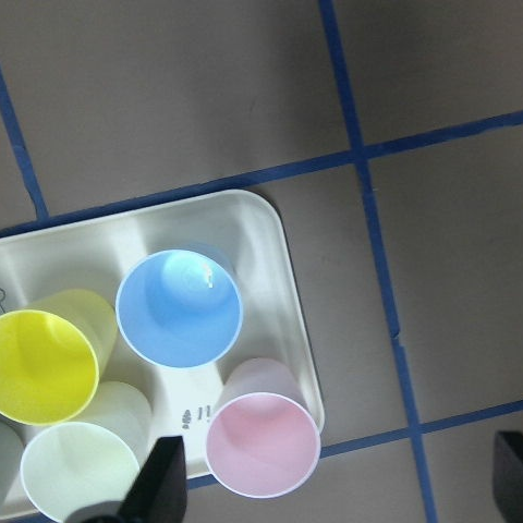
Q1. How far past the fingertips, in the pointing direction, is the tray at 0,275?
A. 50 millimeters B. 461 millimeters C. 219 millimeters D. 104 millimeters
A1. C

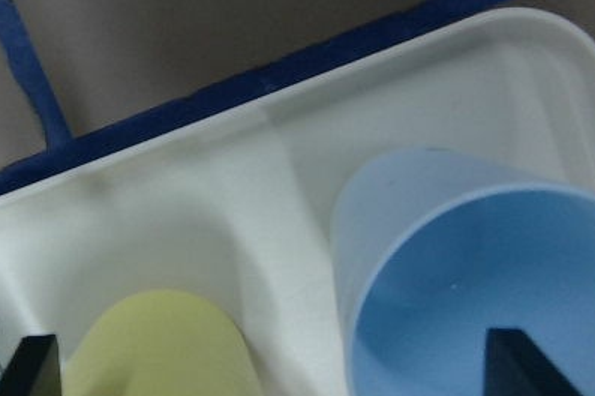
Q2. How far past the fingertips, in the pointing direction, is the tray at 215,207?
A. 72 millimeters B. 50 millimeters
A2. A

